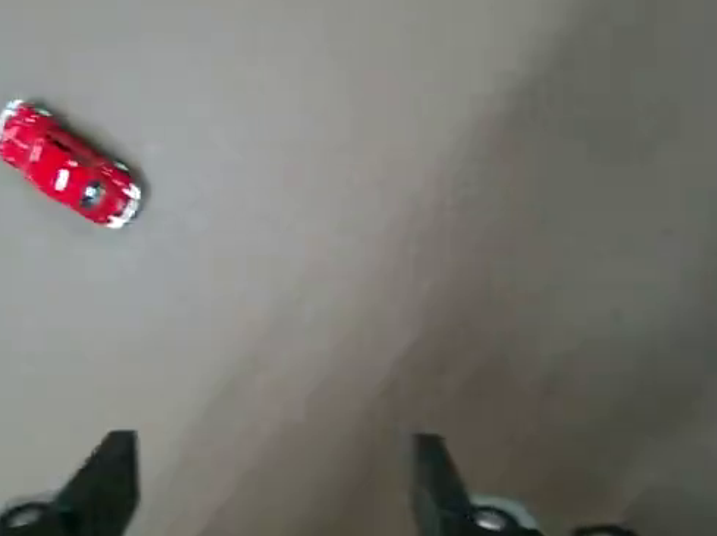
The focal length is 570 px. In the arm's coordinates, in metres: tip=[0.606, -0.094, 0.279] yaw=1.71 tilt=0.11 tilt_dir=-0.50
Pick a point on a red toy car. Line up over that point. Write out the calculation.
Red toy car: pixel (91, 183)
Spot straight below the gripper: (327, 254)
Error right in the image ~ -0.166 m
Error up in the image ~ 0.055 m
Image right, in the arm's axes = (cos(yaw), sin(yaw)) = (cos(1.71), sin(1.71)) = (-0.139, 0.990)
Image up, in the arm's axes = (-sin(yaw), cos(yaw)) = (-0.990, -0.139)
Move = error right * image right + error up * image up = -0.166 * (-0.139, 0.990) + 0.055 * (-0.990, -0.139) = (-0.031, -0.172) m
New position = tip + move = (0.606, -0.094) + (-0.031, -0.172) = (0.575, -0.266) m
Length of the move = sqrt((-0.031)**2 + (-0.172)**2) = 0.175 m
Lined up to begin with (within 0.02 m)? 0.175 >= 0.02, so no
